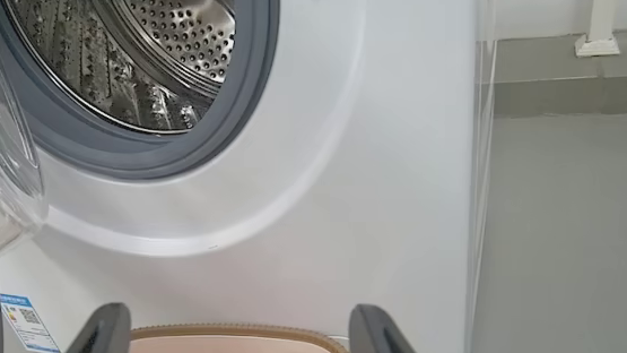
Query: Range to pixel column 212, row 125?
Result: around 47.6 cm
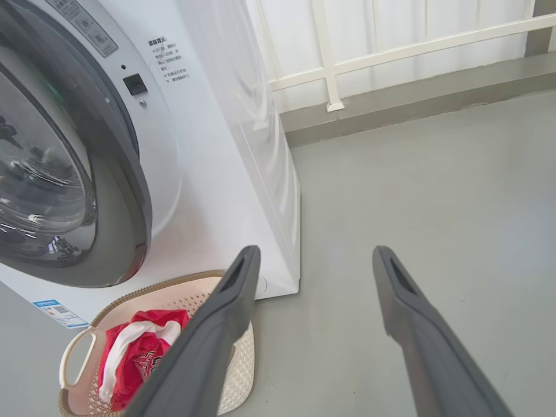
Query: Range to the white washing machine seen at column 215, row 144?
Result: around 41.3 cm
